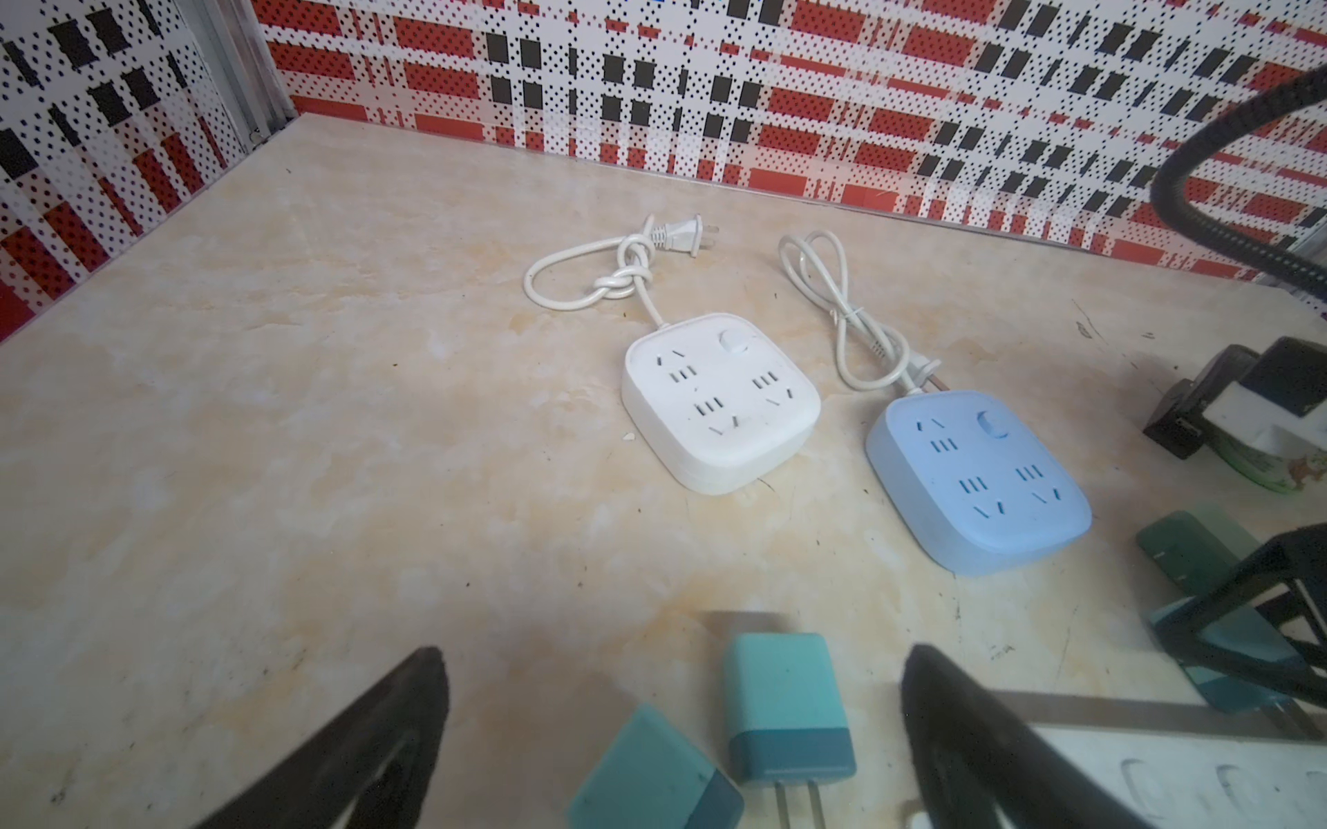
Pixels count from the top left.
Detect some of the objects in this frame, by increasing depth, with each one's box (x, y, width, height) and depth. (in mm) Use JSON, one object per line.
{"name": "green plug adapter", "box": [567, 704, 177, 125], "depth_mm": 152}
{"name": "green plug adapter", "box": [724, 633, 132, 193], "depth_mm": 170}
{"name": "white power strip", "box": [524, 216, 296, 279], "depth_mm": 255}

